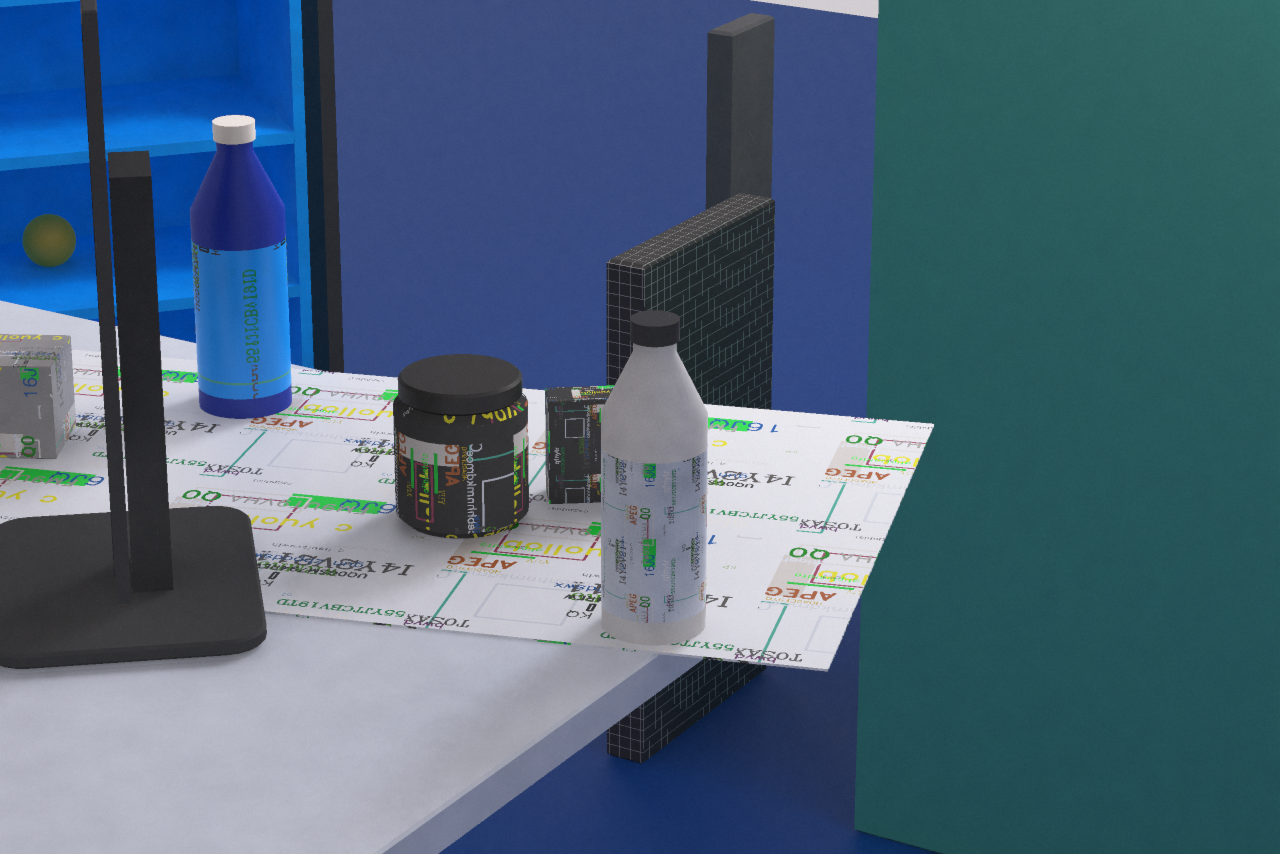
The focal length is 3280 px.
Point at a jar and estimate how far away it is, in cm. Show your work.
Pixel: (461, 446)
Edges: (459, 354), (462, 538)
Apparent size = sqrt((462 - 459)**2 + (538 - 354)**2) = 184 px
Actual size ~ 12.5 cm
Depth = focal length * actual size / apparent size = 3280 * 12.5 / 184 = 222.8 cm
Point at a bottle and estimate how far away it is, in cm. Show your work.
Pixel: (654, 492)
Edges: (654, 310), (654, 644)
Apparent size = 644 - 310 = 334 px
Actual size ~ 20.6 cm
Depth = focal length * actual size / apparent size = 3280 * 20.6 / 334 = 202.3 cm
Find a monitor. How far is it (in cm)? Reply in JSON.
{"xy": [73, 552], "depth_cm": 210.8}
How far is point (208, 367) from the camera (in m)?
2.36
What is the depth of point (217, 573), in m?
2.08
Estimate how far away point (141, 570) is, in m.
2.04
